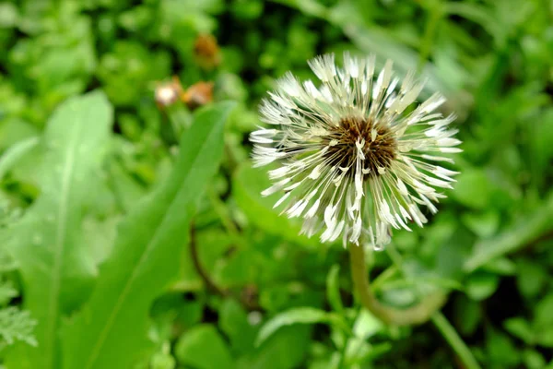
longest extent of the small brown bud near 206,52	0.4 inches
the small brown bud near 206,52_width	0.3 inches
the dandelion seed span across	1.5 inches
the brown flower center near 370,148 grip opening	0.5 inches
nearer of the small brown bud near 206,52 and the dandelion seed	The dandelion seed
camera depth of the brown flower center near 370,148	5.7 inches
